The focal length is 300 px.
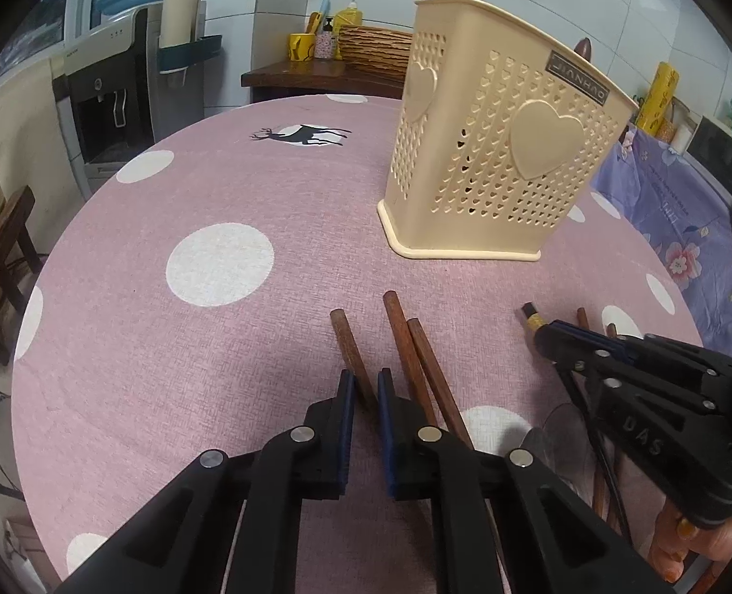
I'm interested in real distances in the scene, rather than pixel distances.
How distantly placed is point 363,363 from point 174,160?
27.7cm

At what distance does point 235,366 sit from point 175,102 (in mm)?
801

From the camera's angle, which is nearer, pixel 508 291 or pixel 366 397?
pixel 366 397

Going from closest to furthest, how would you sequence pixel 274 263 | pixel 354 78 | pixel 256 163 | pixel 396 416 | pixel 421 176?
pixel 396 416, pixel 421 176, pixel 274 263, pixel 256 163, pixel 354 78

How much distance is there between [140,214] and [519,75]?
26.4 cm

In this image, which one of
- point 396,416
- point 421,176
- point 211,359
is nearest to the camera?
point 396,416

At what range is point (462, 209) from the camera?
0.539 feet

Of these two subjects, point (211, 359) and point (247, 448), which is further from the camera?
point (211, 359)

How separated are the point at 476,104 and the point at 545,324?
4.77 inches

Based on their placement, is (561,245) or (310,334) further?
(561,245)

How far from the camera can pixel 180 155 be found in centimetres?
23.9

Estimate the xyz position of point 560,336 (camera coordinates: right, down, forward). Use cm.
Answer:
(10.3, 2.0, 13.2)

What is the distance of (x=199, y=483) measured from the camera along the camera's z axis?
55 millimetres

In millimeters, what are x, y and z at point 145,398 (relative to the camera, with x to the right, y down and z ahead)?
(-103, 47, 105)

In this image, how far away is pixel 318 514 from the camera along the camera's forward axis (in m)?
0.09

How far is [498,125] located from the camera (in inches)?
4.55

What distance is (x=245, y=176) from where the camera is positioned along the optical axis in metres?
0.22

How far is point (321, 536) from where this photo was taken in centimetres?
8.6

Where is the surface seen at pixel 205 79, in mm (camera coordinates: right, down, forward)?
(-466, -638, 594)

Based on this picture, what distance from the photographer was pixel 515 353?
0.15 metres

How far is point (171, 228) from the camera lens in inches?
6.79

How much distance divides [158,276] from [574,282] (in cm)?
30.9

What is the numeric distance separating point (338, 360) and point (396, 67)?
2.367 ft
